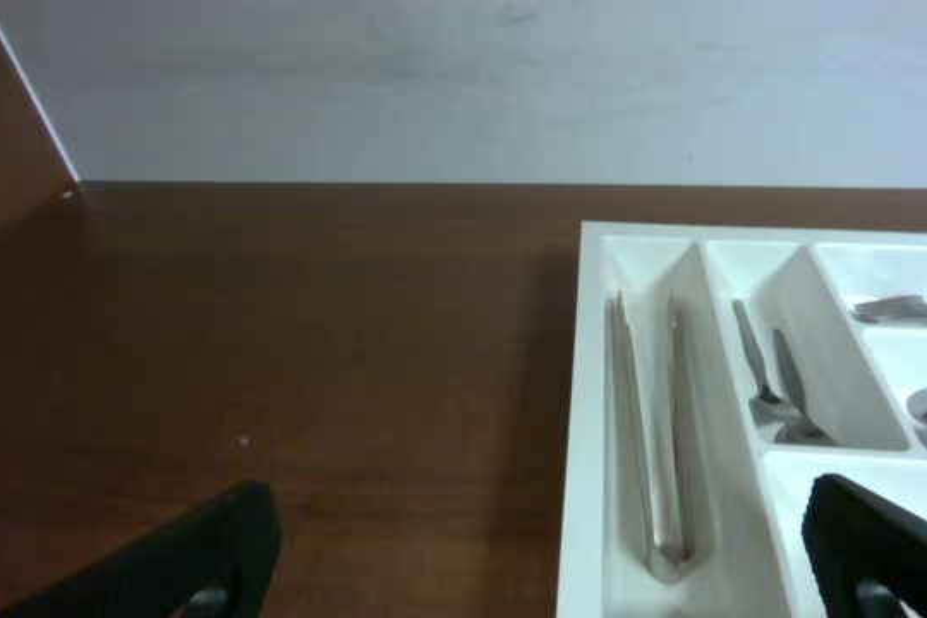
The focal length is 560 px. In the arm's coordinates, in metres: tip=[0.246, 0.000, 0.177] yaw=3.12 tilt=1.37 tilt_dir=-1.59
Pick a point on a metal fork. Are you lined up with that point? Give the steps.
Metal fork: at (915, 308)
Where the gripper would land if lowered straight down: below the picture
Error right in the picture ≈ 0.280 m
Error up in the picture ≈ 0.279 m
Picture right, in the arm's axes = (cos(yaw), sin(yaw)) = (cos(3.12), sin(3.12)) = (-1.000, 0.022)
Picture up, in the arm's axes = (-sin(yaw), cos(yaw)) = (-0.022, -1.000)
Move = error right × picture right + error up × picture up = 0.280 × (-1.000, 0.022) + 0.279 × (-0.022, -1.000) = (-0.286, -0.273) m
New position = tip + move = (0.246, 0.000) + (-0.286, -0.273) = (-0.040, -0.273) m
Length of the move = √((-0.286)² + (-0.273)²) = 0.395 m
Lined up (within 0.02 m)? 0.395 ≥ 0.02, so no
